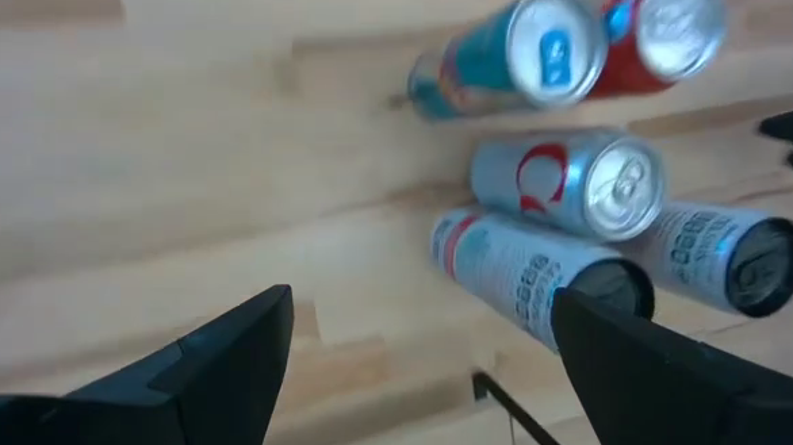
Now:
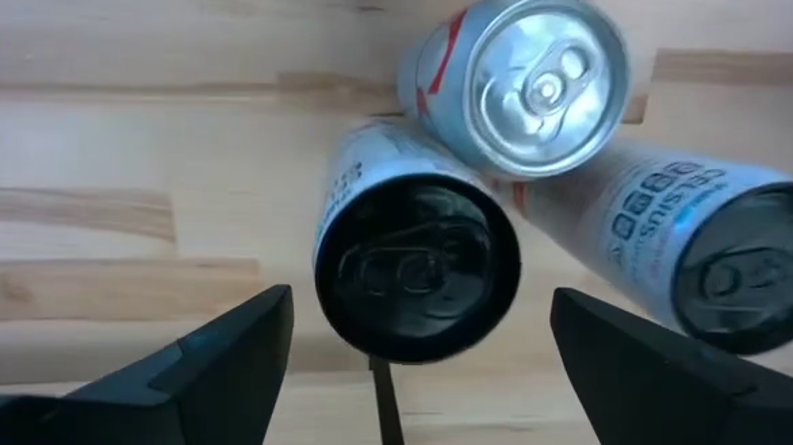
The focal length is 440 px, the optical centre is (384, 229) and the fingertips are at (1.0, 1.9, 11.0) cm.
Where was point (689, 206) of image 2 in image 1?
[722, 240]
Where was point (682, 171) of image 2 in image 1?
[706, 218]
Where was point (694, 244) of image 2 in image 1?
[733, 260]
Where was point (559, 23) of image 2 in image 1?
[626, 151]
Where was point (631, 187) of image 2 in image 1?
[676, 232]
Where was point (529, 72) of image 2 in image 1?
[615, 182]
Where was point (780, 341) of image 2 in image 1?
[779, 304]
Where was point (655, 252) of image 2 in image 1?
[708, 268]
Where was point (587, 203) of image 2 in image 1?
[645, 244]
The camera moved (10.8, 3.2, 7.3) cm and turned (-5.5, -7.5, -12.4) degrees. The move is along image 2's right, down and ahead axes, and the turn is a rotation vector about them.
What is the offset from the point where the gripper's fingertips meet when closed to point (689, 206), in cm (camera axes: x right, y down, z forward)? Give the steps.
In image 1: (722, 240)
Lens distortion: small
With the camera's turn undone = (722, 240) rotated by (5.5, 7.5, 12.4) degrees = (814, 284)
Shift in x = 814 - 689 = 125 px
Pixels from centre = 814 - 384 = 430 px
Depth = (focal length · move right - pixels from centre · move ahead) / shift = (440 · 10.8 - 430 · 7.3) / 125 = (4752 - 3139) / 125 = 1613 / 125 = 12.9 cm
Right of the camera ≈ 9.1 cm
Down from the camera ≈ -0.7 cm
From the fingertips = (right, down, depth) - fingertips = (9.1, -0.7, 12.9) - (1.0, 1.9, 11.0) = (8.1, -2.6, 1.9) cm
If I closed now, would that point be between the fingertips? no
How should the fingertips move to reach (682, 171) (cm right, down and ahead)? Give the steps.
In image 1: (706, 218)
Lens distortion: small
With the camera's turn undone = (706, 218) rotated by (5.5, 7.5, 12.4) degrees = (803, 256)
Shift in x = 803 - 682 = 121 px
Pixels from centre = 803 - 384 = 419 px
Depth = (focal length · move right - pixels from centre · move ahead) / shift = (440 · 10.8 - 419 · 7.3) / 121 = (4752 - 3058.7) / 121 = 1693.3 / 121 = 14.0 cm
Right of the camera = (x - centre x) · depth / focal length = (682 - 384) · 14.0 / 440 = 9.5 cm
Down from the camera = (y - centre y) · depth / focal length = (171 - 229) · 14.0 / 440 = -1.8 cm
From the fingertips = (right, down, depth) - fingertips = (9.5, -1.8, 14.0) - (1.0, 1.9, 11.0) = (8.5, -3.7, 3.0) cm
If I closed now, would that point be between the fingertips? no
